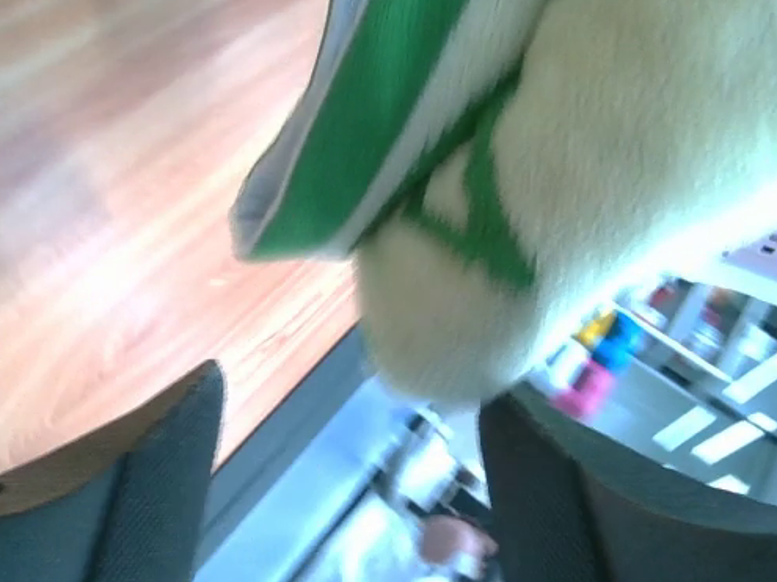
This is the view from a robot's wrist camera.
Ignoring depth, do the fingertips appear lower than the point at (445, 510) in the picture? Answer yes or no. No
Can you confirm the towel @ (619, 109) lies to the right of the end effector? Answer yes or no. Yes
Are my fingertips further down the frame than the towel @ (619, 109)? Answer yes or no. Yes
